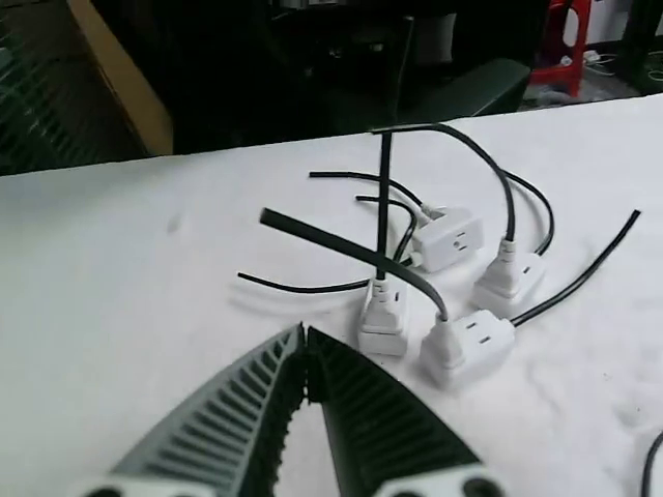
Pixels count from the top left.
Should a rope on the white plug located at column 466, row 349 be pulled leftwards to centre it in the frame?
Answer:
yes
Of right or left, which half of the picture contains the white plug?
Answer:
right
